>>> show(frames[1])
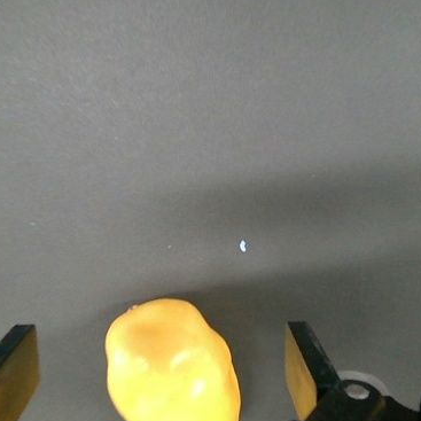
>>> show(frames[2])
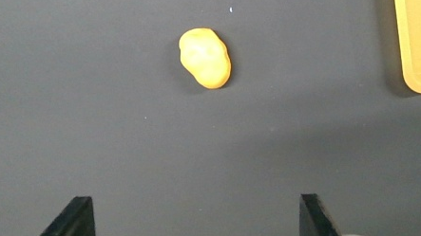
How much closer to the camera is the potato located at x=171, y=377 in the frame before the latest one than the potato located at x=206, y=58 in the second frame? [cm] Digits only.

29.4

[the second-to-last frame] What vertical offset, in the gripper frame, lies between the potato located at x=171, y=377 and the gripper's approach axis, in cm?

down: 3.9

